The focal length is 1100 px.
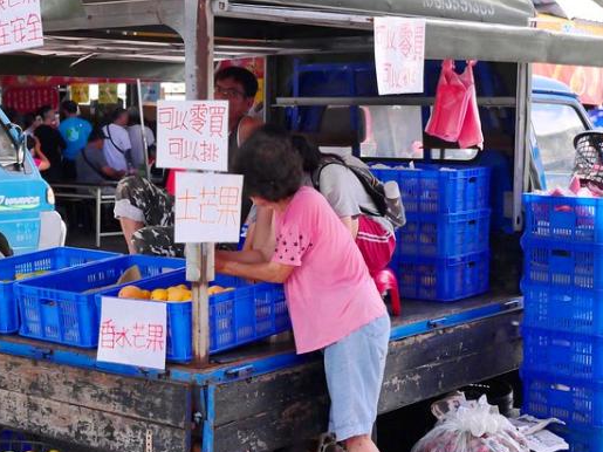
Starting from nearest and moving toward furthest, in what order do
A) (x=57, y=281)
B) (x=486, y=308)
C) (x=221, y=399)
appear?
(x=221, y=399) < (x=57, y=281) < (x=486, y=308)

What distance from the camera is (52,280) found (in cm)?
491

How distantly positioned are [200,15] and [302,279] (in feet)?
3.87

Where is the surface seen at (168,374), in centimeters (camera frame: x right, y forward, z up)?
(-51, 415, -56)

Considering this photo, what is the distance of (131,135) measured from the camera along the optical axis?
1567 cm

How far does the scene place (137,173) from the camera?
6.91 m

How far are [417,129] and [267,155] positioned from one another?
2755mm

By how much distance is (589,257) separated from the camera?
5.57 metres

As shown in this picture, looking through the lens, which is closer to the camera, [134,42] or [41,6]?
[41,6]

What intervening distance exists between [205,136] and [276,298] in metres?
0.93

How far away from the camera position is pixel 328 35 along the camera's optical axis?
6.53m

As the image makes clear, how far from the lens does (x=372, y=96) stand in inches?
273

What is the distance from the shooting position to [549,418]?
5.76 m

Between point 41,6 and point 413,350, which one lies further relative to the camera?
point 413,350

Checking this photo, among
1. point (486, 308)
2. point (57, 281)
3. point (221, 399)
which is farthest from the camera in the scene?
point (486, 308)

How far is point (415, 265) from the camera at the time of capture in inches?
238

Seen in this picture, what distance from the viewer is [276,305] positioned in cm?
472

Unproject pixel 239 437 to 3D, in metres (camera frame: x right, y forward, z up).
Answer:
(-0.24, 4.23, -0.81)

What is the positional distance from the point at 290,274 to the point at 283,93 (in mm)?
2932

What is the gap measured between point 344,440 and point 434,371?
0.79m

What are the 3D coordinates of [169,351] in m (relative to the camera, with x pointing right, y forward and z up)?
(-0.51, 4.23, -0.49)

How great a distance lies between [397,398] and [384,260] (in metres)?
0.68
